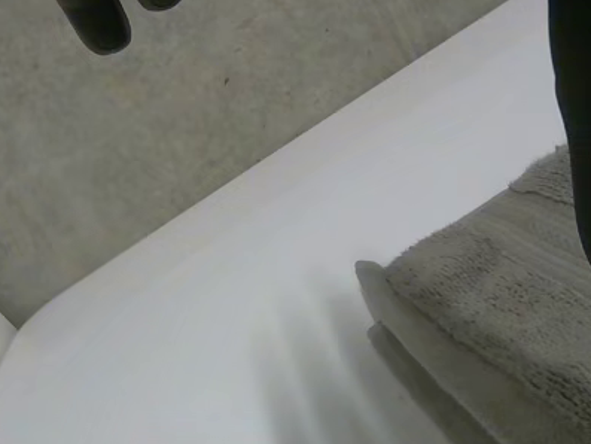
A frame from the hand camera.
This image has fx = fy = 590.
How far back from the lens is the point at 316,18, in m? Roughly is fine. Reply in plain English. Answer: The point at 316,18 sits 0.67 m from the camera.
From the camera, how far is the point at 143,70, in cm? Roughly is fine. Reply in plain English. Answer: The point at 143,70 appears at a camera distance of 65 cm.
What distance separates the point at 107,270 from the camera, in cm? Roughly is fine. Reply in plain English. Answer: The estimated depth of the point at 107,270 from the camera is 67 cm.
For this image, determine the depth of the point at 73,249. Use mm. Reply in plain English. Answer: The point at 73,249 has a depth from the camera of 698 mm.
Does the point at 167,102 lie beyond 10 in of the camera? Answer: yep
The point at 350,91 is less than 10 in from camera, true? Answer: nope
